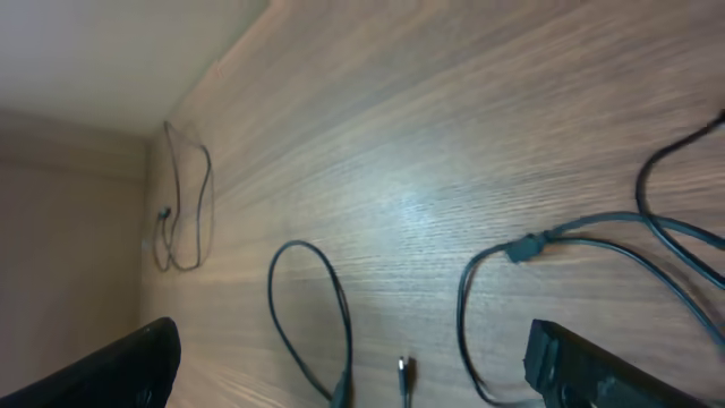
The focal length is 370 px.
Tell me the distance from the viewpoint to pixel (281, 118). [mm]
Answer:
460 millimeters
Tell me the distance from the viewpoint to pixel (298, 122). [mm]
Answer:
431 millimeters
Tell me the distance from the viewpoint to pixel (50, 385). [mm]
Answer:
60 millimeters
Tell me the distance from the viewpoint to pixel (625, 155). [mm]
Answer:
195 millimeters
